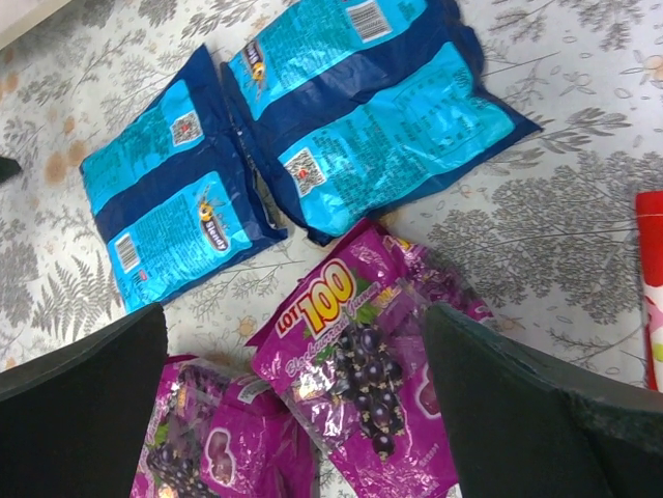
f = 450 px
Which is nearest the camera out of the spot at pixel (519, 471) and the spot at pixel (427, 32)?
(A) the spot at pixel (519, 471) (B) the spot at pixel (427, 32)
A

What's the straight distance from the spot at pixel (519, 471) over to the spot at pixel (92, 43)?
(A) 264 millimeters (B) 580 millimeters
B

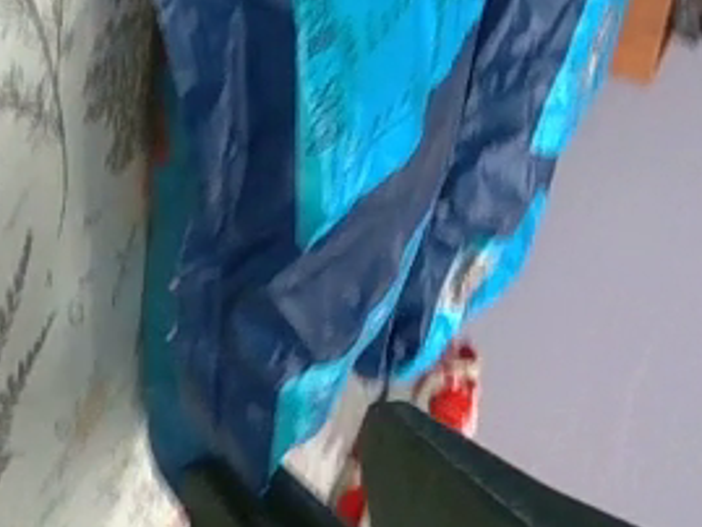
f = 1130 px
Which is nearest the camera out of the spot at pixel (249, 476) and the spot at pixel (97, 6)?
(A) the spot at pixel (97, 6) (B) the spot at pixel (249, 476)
A

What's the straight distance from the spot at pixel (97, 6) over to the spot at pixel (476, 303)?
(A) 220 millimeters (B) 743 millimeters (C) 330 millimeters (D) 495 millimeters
C

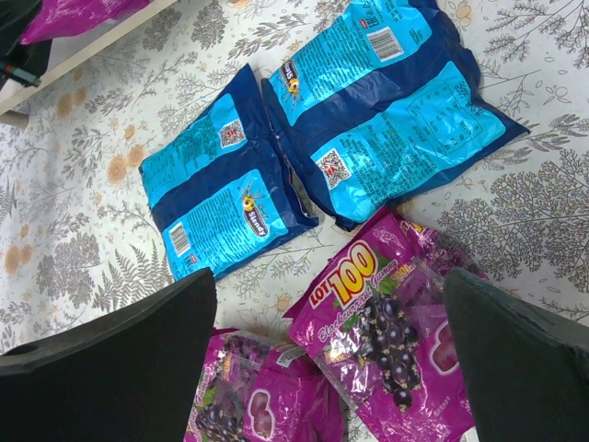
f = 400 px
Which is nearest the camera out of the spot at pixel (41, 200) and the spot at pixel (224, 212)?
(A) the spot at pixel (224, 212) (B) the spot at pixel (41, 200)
A

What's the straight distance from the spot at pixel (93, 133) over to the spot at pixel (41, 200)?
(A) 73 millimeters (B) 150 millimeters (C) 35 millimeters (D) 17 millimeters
B

